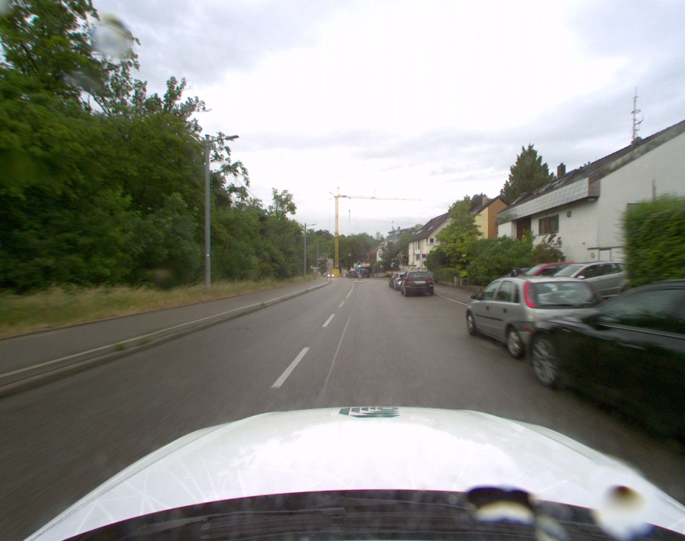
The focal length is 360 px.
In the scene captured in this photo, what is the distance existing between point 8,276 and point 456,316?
610 inches

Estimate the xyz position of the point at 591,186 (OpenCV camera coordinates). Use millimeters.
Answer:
(13779, -4587, 19137)

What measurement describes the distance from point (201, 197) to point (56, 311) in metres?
13.1

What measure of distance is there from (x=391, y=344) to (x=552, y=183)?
25.1m

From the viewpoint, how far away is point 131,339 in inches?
325

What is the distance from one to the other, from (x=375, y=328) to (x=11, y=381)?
7.13 meters

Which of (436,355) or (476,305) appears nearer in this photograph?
(436,355)

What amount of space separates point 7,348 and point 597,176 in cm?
2431

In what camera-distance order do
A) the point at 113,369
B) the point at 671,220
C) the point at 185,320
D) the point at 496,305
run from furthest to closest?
the point at 185,320
the point at 671,220
the point at 496,305
the point at 113,369

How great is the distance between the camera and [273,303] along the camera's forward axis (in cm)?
1875

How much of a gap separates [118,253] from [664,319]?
20087mm

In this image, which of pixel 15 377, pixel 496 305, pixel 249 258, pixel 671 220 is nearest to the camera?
pixel 15 377

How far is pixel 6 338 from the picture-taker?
8148 millimetres

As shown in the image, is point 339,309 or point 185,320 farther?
point 339,309

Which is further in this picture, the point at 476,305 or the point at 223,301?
the point at 223,301

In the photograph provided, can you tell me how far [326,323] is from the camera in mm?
11029

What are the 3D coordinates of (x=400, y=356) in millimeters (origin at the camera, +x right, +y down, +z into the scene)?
(1077, 1546, 6542)

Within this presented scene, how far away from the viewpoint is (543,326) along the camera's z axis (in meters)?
5.22

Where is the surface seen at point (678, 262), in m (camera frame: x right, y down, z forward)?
(7.69, -0.17, 7.81)

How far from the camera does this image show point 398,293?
2538 centimetres

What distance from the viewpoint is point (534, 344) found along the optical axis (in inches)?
194

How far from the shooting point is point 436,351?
6.86m

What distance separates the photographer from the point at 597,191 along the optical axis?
18.9 meters
